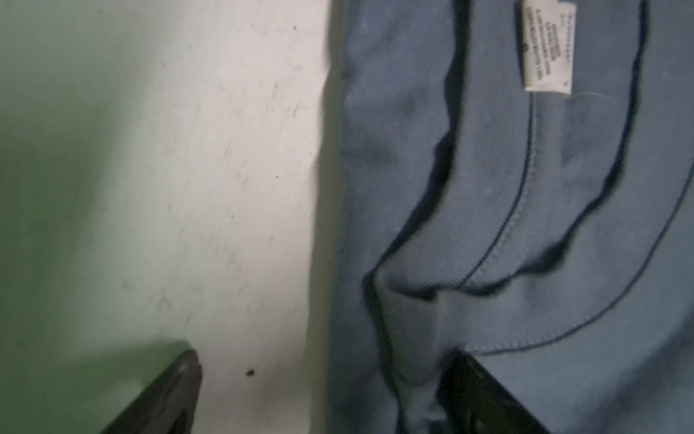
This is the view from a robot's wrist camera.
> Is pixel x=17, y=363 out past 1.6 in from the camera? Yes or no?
yes
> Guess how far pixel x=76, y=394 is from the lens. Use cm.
8.3 cm
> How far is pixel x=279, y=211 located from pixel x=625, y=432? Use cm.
12.3 cm
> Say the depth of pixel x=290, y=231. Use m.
0.092 m
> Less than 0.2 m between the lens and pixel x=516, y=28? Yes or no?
yes
